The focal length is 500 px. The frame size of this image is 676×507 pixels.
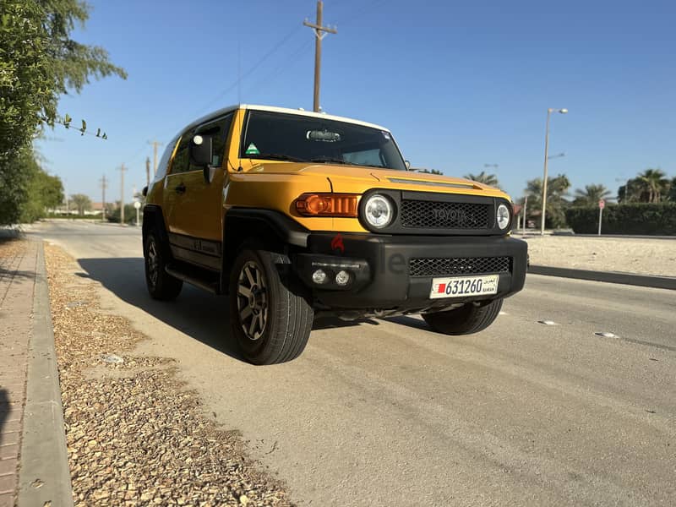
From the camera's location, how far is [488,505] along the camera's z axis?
2076mm

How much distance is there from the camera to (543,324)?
5.57 m

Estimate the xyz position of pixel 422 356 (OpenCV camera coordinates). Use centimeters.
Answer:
(71, 86, 417)

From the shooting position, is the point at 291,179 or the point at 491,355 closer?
the point at 291,179

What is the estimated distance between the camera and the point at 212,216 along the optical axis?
14.8 feet

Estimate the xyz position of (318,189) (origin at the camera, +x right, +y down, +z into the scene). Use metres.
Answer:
(-0.12, -0.42, 3.28)

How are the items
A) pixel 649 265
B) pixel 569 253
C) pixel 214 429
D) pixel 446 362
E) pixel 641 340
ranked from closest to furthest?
1. pixel 214 429
2. pixel 446 362
3. pixel 641 340
4. pixel 649 265
5. pixel 569 253

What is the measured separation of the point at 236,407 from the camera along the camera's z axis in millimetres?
3031

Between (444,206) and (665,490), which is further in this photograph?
(444,206)

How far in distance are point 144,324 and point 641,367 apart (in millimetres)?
4596

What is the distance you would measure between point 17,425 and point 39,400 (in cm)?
30

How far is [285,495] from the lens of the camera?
6.97 feet

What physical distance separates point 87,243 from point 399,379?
19.6 m

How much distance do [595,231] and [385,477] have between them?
1812 inches

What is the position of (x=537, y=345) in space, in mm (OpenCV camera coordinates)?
(1853, 850, 4645)

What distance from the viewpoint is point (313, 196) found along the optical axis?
326 cm

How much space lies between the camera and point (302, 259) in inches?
127

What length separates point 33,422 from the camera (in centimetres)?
249

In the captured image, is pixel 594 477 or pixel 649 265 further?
pixel 649 265

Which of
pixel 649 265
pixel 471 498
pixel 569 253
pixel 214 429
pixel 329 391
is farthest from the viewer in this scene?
pixel 569 253

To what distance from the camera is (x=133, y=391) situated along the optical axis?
10.5ft

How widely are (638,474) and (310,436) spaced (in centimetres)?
158

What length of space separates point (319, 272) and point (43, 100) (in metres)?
2.85
